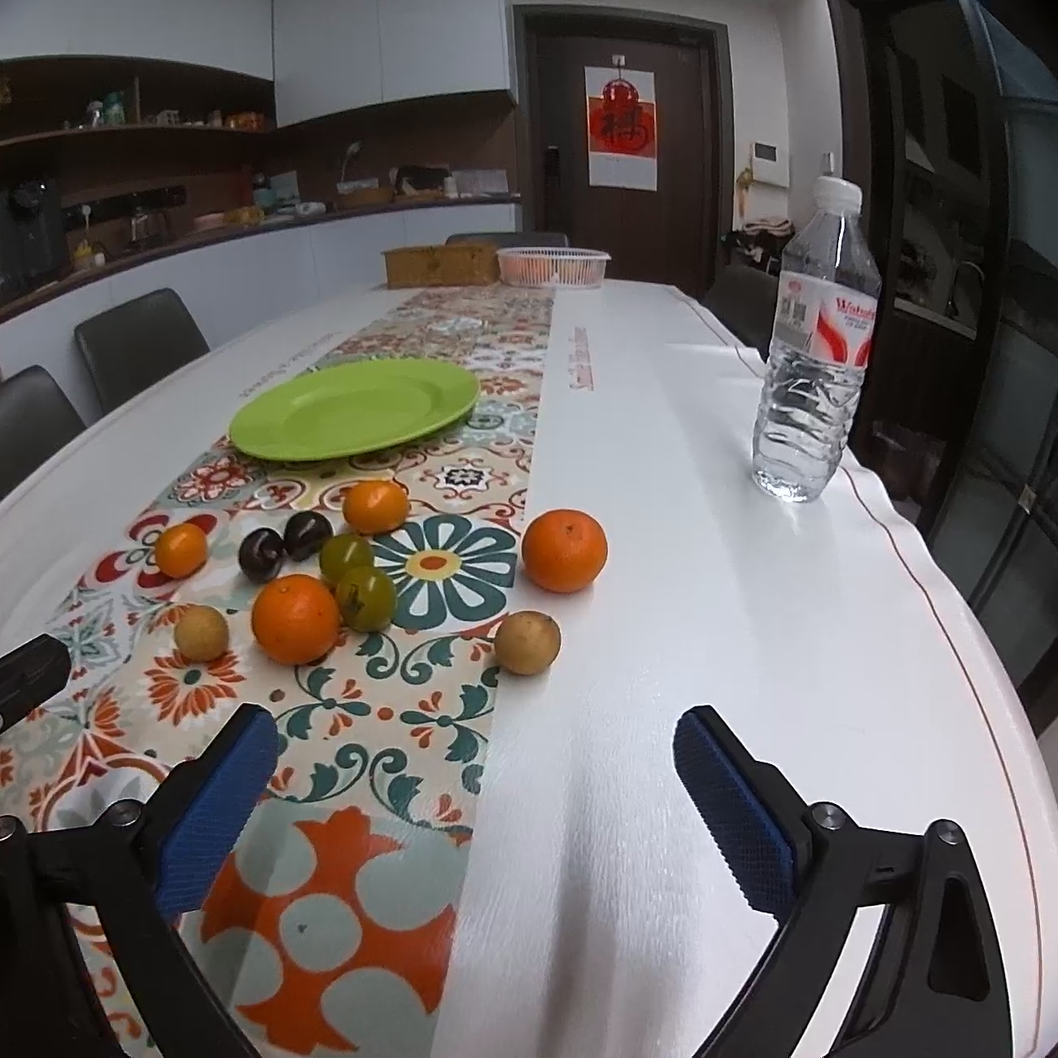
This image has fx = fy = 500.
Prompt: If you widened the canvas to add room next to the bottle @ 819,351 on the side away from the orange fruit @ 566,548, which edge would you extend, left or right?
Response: right

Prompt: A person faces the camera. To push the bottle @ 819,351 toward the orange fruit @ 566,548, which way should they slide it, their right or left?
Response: right

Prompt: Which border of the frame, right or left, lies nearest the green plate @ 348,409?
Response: left

